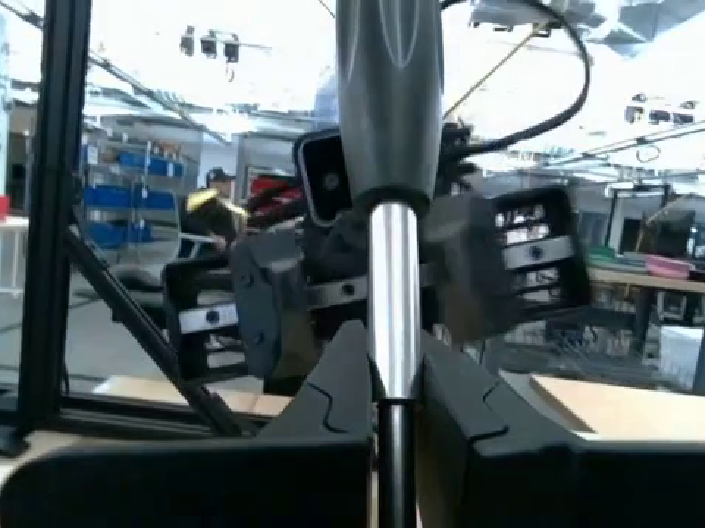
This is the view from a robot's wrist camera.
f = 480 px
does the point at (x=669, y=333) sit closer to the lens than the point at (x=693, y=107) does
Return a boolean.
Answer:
true
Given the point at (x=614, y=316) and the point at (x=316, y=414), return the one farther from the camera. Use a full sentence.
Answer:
In terms of distance to the camera, between the point at (x=614, y=316) and the point at (x=316, y=414) the larger belongs to the point at (x=614, y=316).
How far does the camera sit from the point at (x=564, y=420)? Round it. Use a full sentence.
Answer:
Relative to the camera, the point at (x=564, y=420) sits at a depth of 0.9 m.
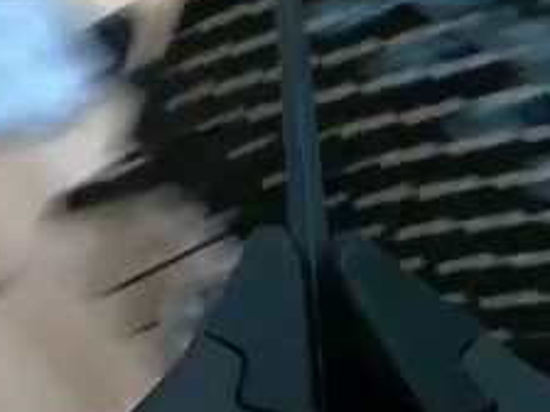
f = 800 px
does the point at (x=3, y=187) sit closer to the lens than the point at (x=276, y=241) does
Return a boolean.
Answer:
false
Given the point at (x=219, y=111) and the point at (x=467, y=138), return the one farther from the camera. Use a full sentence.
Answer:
In terms of distance to the camera, between the point at (x=219, y=111) and the point at (x=467, y=138) the larger belongs to the point at (x=219, y=111).
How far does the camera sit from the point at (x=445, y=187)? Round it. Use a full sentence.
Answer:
Relative to the camera, the point at (x=445, y=187) sits at a depth of 0.4 m.
